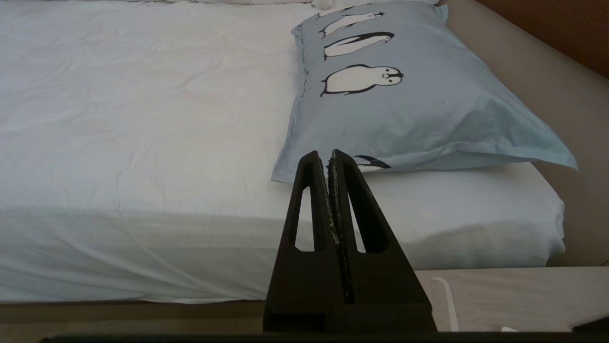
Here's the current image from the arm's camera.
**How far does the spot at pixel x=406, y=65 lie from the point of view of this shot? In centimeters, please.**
It's roughly 44.2 cm from the lens.

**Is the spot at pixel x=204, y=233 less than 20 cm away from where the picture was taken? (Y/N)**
N

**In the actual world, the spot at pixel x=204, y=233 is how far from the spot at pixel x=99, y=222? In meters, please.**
0.159 m

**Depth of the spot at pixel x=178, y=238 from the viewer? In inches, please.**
I'd say 18.5 in.

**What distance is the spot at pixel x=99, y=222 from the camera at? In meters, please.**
Maybe 0.461 m.

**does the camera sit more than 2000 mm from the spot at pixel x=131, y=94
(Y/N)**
N

